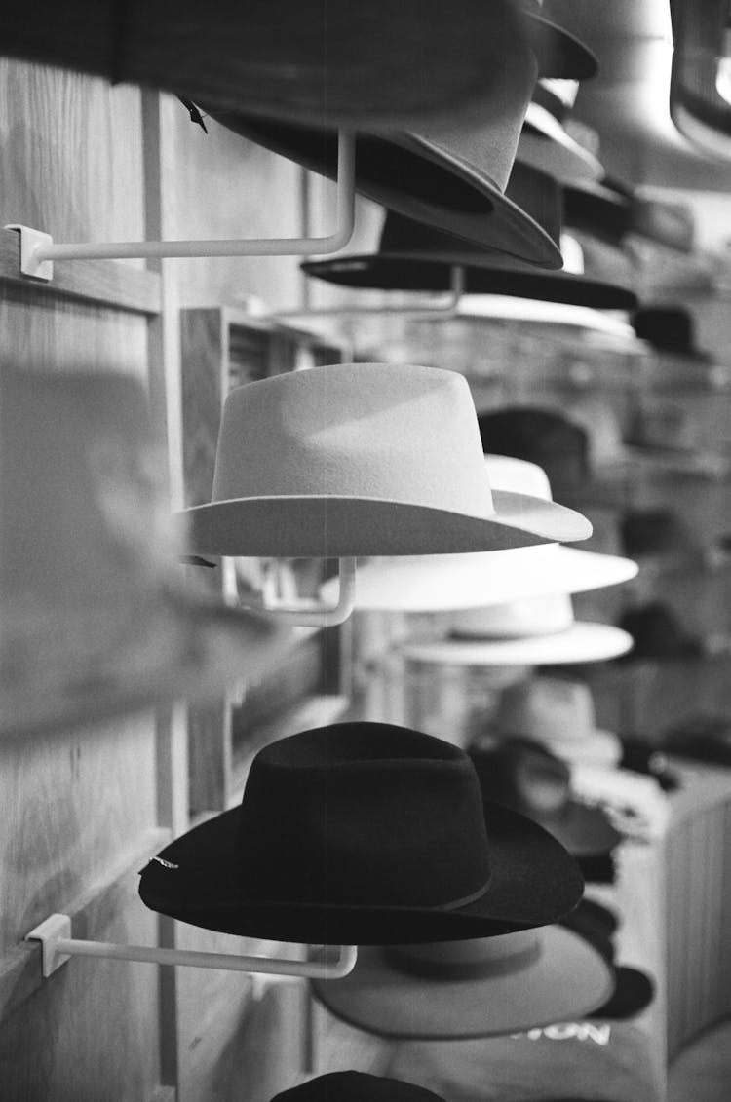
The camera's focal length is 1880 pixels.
The distance from the camera to the hat brim at (x=238, y=905) is 1.43 metres.
The distance from the camera to the surface at (x=154, y=927) is 1.71 metres.
The distance from the camera to the light colored hat in background at (x=362, y=470) is 1.45 metres.
The distance from the camera to the white metal hat bracket at (x=187, y=958) is 1.44 metres.
The distance from the camera to the surface at (x=57, y=338) is 1.47 metres.
